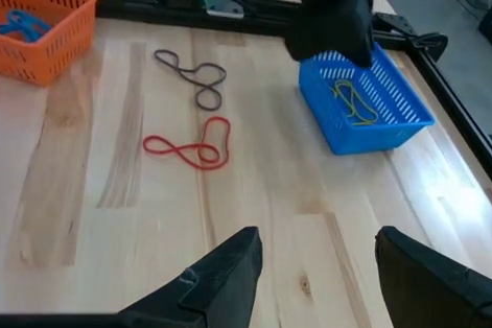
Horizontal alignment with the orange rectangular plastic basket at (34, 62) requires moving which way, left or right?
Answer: left
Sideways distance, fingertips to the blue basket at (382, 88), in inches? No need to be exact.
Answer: right: 4 inches
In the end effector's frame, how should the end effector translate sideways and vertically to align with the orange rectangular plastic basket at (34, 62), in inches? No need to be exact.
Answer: left: 10 inches, up: 2 inches
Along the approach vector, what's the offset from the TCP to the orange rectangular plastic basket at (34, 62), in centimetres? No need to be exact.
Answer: 23 centimetres
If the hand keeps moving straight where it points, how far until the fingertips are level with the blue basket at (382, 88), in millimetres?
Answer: 349 millimetres
